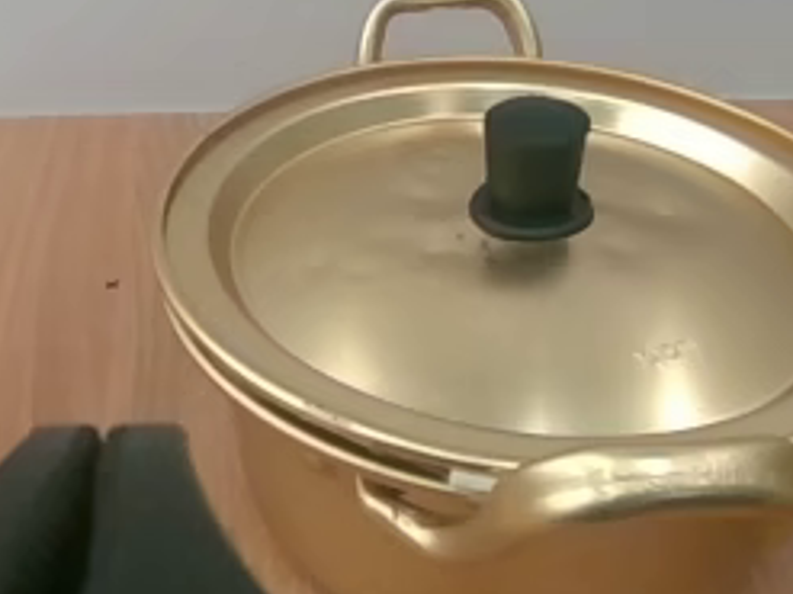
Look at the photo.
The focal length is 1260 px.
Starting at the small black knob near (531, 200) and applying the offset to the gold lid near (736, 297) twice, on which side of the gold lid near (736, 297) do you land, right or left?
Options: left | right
right
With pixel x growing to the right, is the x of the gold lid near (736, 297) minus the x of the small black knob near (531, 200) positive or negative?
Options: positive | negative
positive
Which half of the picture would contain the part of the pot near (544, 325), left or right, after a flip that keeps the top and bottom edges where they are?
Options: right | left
left
